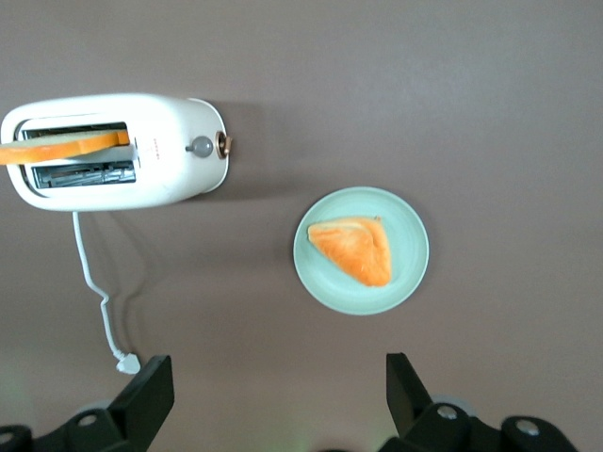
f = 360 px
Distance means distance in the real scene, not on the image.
The spot at (187, 244) and the spot at (33, 246) are 283 mm apart.
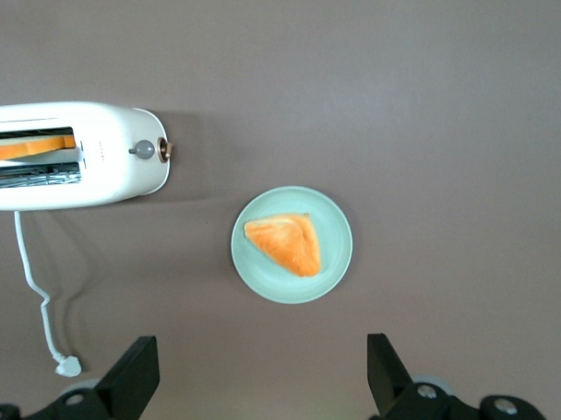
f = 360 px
The spot at (464, 103) and the spot at (90, 87) are 599 mm apart.
